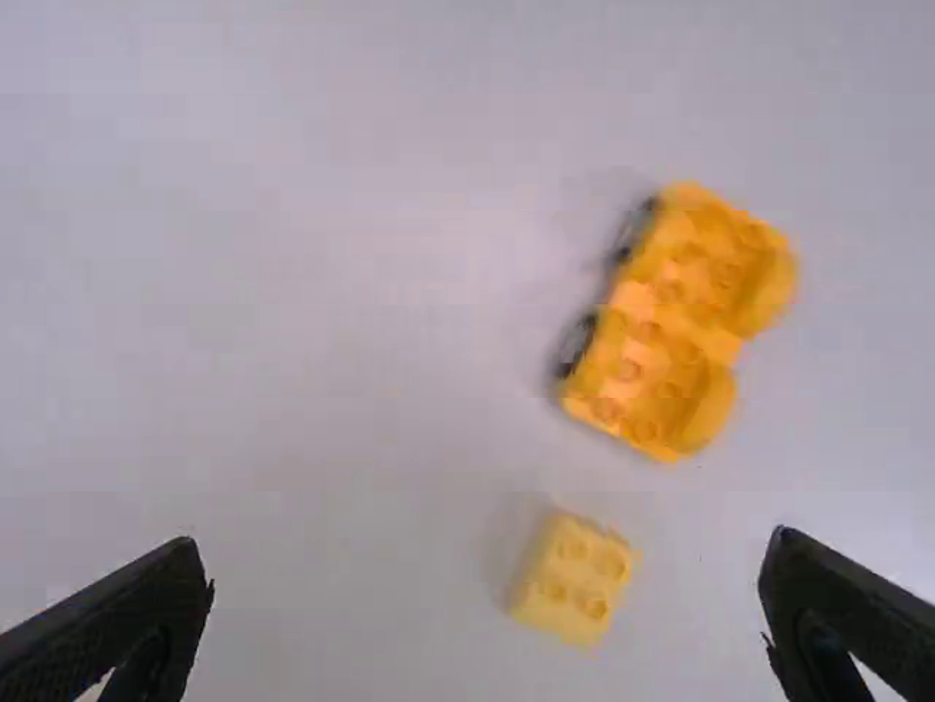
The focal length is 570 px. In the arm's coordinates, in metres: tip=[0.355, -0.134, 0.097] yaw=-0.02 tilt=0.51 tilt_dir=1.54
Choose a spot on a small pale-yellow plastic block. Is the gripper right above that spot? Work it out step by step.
Small pale-yellow plastic block: pixel (570, 588)
Going straight down, the gripper lands at: (481, 462)
Error right in the image ≈ 0.032 m
Error up in the image ≈ -0.044 m
Image right, in the arm's axes = (cos(yaw), sin(yaw)) = (cos(-0.02), sin(-0.02)) = (1.000, -0.020)
Image up, in the arm's axes = (-sin(yaw), cos(yaw)) = (0.020, 1.000)
Move = error right * image right + error up * image up = 0.032 * (1.000, -0.020) + (-0.044) * (0.020, 1.000) = (0.031, -0.045) m
Target = tip + move = (0.355, -0.134) + (0.031, -0.045) = (0.386, -0.179) m
Distance to move = sqrt(0.031^2 + (-0.045)^2) = 0.055 m
Lined up (within 0.02 m)? 0.055 >= 0.02, so no
